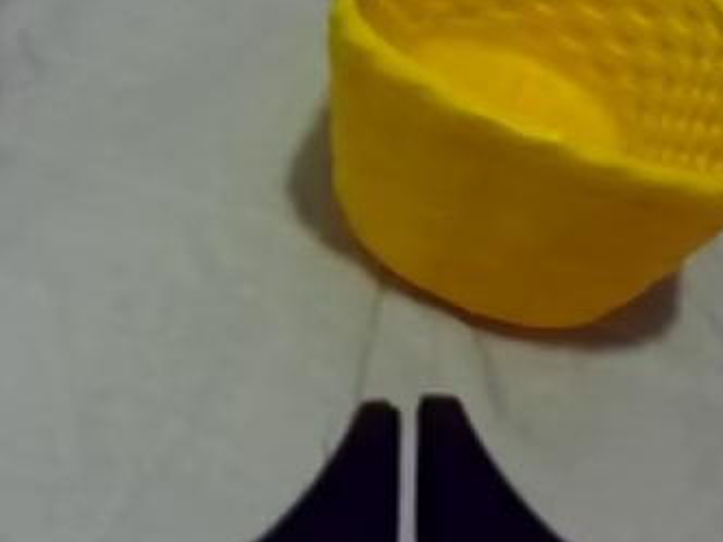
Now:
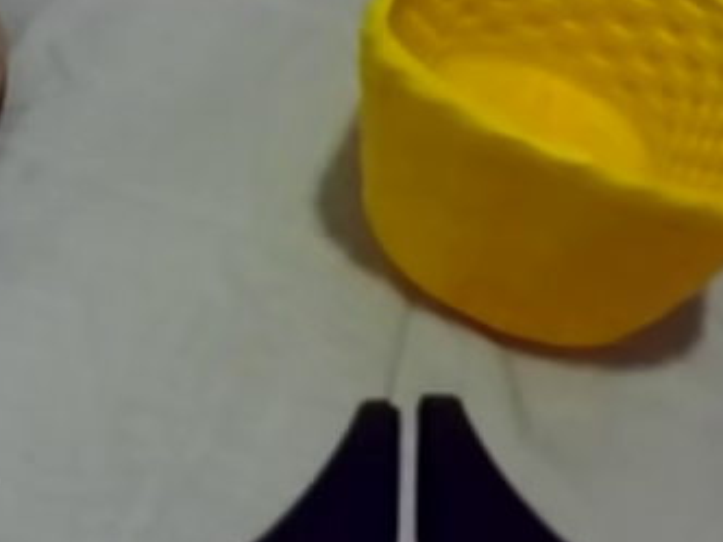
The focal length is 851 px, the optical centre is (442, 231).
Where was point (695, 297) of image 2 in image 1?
[669, 277]
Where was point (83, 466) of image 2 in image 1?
[56, 455]
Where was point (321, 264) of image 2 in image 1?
[293, 248]
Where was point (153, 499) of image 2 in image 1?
[127, 487]
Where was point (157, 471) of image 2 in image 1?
[131, 458]
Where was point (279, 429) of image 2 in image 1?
[253, 415]
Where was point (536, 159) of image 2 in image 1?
[507, 139]
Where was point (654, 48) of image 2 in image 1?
[627, 30]
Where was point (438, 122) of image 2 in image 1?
[408, 103]
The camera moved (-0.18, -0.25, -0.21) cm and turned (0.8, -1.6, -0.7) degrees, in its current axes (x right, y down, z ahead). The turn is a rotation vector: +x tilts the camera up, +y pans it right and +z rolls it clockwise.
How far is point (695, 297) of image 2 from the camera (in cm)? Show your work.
Same point in image 1: (669, 277)
Lens distortion: too large to triangulate
Depth by eye ≈ 39.6 cm
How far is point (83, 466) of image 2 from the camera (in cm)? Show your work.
Same point in image 1: (56, 455)
Lens distortion: too large to triangulate
Depth by eye ≈ 25.6 cm
